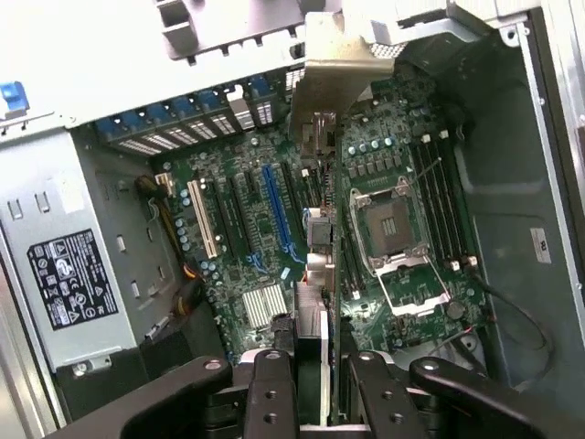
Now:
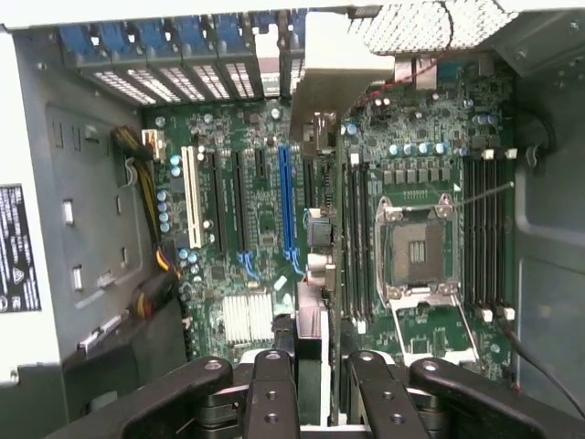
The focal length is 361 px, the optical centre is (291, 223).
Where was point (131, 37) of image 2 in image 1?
[141, 113]
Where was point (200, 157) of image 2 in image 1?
[203, 187]
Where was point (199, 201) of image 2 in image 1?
[209, 221]
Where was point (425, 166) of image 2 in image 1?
[380, 158]
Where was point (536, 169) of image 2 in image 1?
[466, 142]
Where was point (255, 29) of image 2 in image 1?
[226, 90]
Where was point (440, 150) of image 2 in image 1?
[388, 143]
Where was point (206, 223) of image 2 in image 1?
[217, 237]
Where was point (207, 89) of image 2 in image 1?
[198, 135]
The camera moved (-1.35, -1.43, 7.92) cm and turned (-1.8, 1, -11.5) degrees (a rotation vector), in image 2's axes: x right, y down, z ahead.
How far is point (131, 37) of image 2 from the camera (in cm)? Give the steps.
Match in image 1: (141, 113)
Lens distortion: small
Corrected for the turn = (141, 113) rotated by (1.8, -1, 11.5) degrees = (158, 71)
Disparity in y = 71 - 37 = 34 px
Pixels from centre = 71 - 223 = -152 px
Depth = (focal length * move down - pixels from centre * move ahead) / disparity = (361 * (-1.43) - (-152) * 7.92) / 34 = (-516.23 - (-1203.84)) / 34 = 687.61 / 34 = 20.2 cm
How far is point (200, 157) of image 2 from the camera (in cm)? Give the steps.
Match in image 1: (203, 187)
Lens distortion: small
Corrected for the turn = (203, 187) rotated by (1.8, -1, 11.5) degrees = (206, 158)
Disparity in x = 206 - 200 = 6 px, too small to triangulate
Depth by eye: about 30.5 cm
